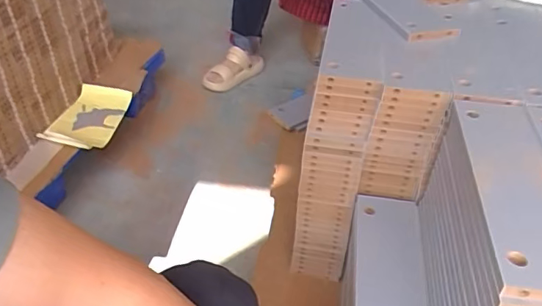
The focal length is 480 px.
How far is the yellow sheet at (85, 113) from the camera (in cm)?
115.3
